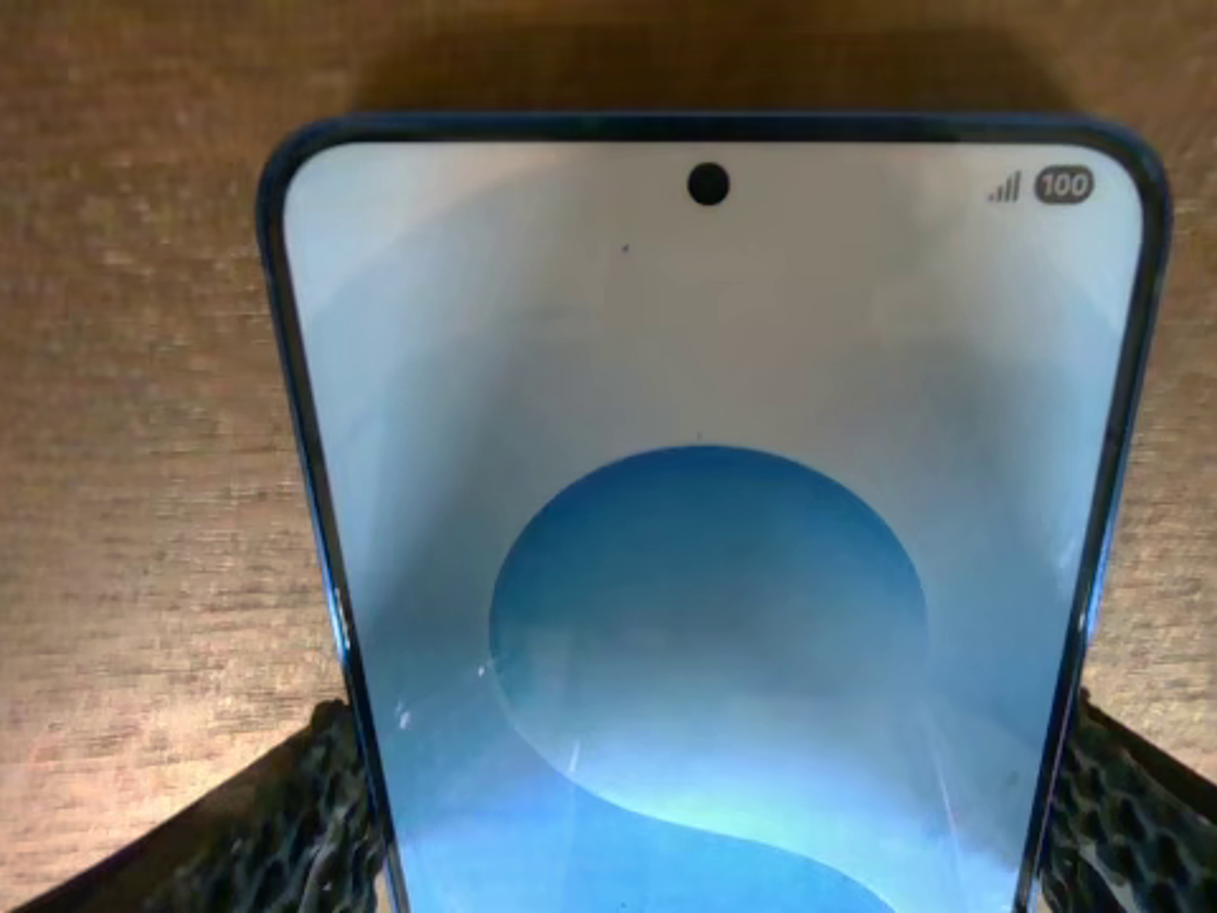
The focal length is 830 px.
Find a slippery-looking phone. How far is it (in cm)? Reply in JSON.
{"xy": [713, 371], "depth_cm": 6.9}
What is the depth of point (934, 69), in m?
0.074
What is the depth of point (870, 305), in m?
0.066
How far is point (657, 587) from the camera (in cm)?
7.7
